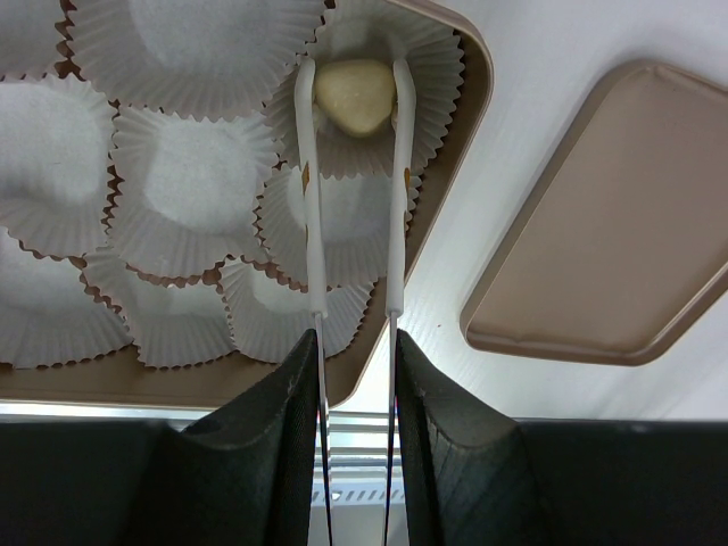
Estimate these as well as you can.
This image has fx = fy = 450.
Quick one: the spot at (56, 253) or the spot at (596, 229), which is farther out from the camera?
The spot at (596, 229).
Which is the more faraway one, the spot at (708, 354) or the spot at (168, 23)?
The spot at (708, 354).
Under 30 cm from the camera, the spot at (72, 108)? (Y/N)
Y.
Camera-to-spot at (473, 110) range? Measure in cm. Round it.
16 cm.
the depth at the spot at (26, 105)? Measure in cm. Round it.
17 cm.
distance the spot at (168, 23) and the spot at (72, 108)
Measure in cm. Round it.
5 cm.
